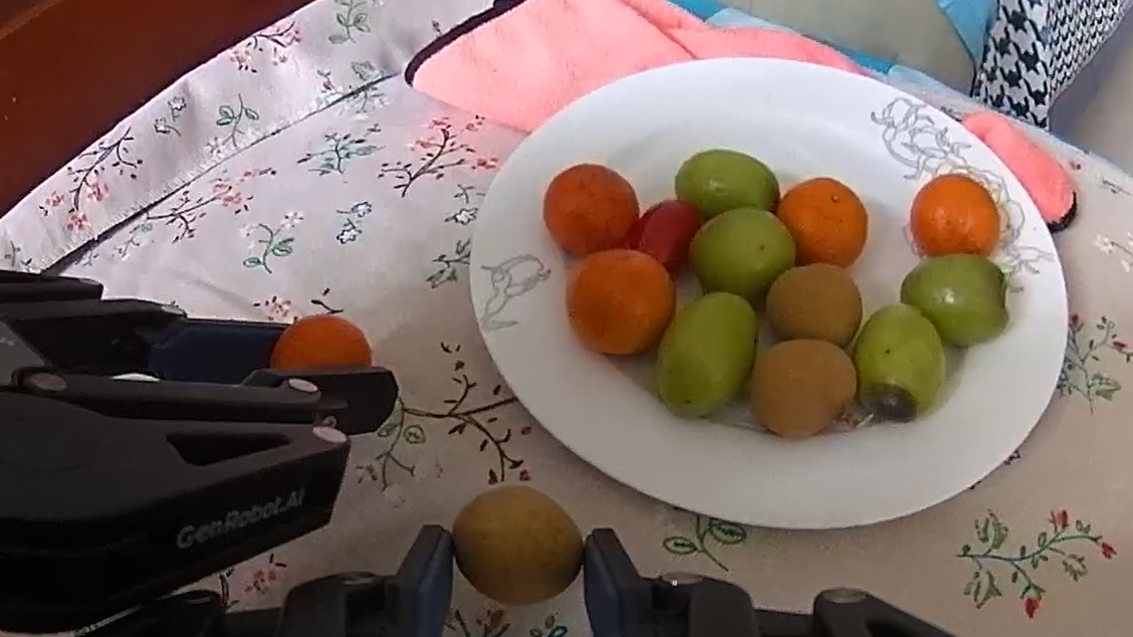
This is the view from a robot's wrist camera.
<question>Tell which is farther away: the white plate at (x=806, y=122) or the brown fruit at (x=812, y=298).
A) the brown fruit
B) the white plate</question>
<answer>B</answer>
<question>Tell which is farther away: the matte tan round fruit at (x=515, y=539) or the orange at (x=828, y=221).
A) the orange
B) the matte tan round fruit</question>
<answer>A</answer>
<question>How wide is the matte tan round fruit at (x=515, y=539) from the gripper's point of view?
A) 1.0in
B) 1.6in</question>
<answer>A</answer>
